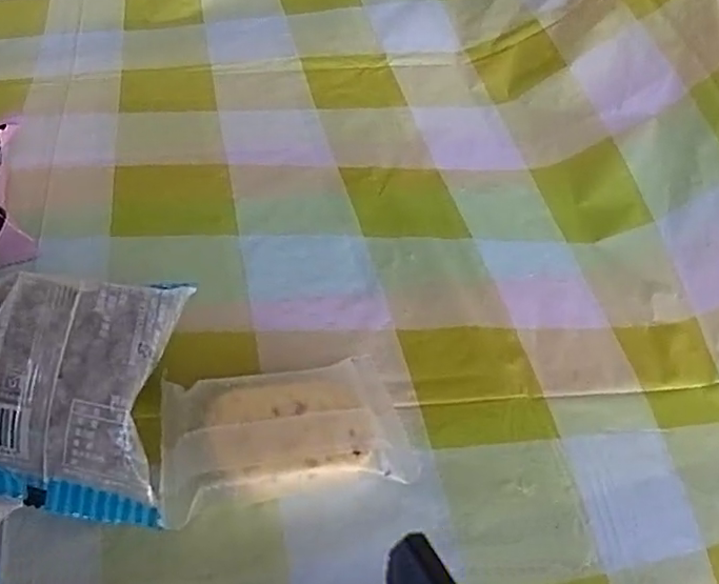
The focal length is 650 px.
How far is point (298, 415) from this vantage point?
0.201 meters

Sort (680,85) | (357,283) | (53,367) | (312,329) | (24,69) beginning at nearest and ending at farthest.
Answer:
(53,367) < (312,329) < (357,283) < (680,85) < (24,69)

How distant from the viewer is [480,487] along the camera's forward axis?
0.711 ft

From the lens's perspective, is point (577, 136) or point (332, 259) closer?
point (332, 259)

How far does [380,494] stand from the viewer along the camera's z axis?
0.206m

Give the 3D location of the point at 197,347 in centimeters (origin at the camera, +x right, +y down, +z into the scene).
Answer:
(-5.9, 2.0, 23.1)

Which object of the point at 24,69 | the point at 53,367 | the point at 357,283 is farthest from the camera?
the point at 24,69

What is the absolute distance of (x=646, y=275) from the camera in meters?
0.319

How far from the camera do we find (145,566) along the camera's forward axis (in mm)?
169

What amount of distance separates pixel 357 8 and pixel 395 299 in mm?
263

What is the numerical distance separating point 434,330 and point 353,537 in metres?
0.099

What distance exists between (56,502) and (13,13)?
391mm

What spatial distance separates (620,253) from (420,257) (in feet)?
0.383

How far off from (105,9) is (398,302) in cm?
32.1

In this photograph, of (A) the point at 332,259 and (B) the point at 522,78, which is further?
(B) the point at 522,78

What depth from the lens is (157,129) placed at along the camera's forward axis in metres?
0.330

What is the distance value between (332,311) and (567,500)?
0.117m

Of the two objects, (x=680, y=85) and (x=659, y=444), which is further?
(x=680, y=85)

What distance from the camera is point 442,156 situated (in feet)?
1.175

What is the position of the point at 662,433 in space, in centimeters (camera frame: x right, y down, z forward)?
(13.5, 5.5, 25.7)

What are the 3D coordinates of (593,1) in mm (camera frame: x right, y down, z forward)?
(160, -187, 372)

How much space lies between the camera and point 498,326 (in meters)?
0.276

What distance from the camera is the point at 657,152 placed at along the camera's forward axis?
33.3cm
